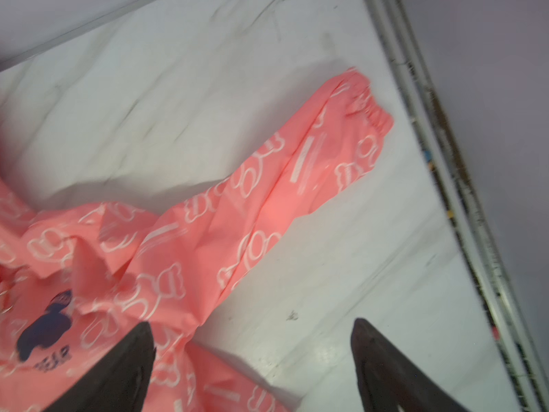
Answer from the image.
Looking at the spot at pixel (303, 171) and the spot at pixel (76, 70), the camera sits closer to the spot at pixel (303, 171).
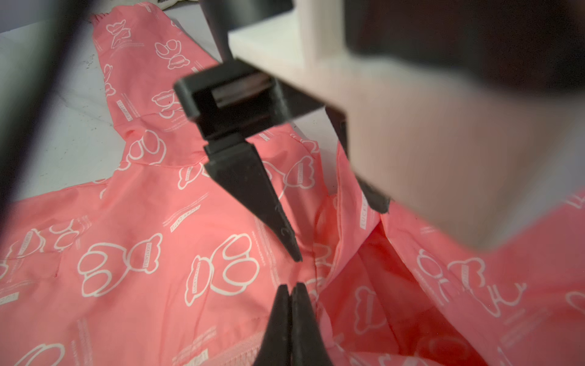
Looking at the spot at pixel (129, 219) and the spot at pixel (161, 311), the camera sits closer to the spot at pixel (161, 311).
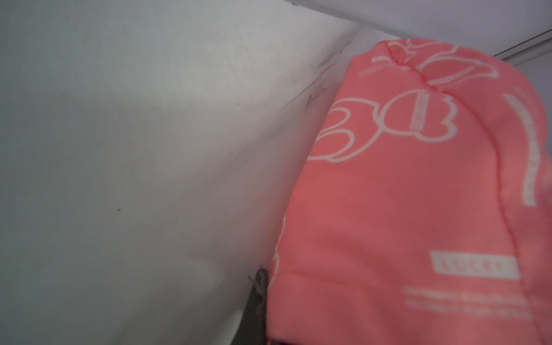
Looking at the spot at pixel (400, 30) and the spot at pixel (174, 201), the camera sits closer to the spot at pixel (174, 201).
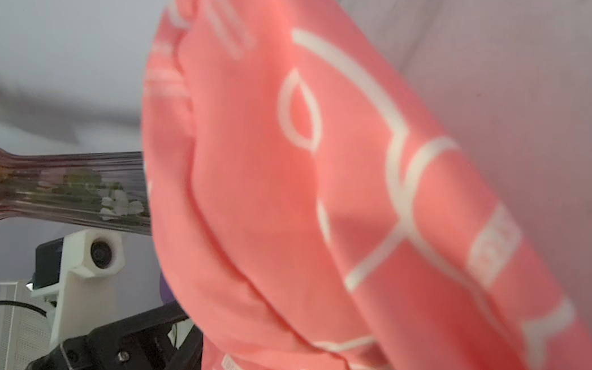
Looking at the spot at pixel (110, 0) and the spot at pixel (530, 78), the camera sits closer to the spot at pixel (530, 78).
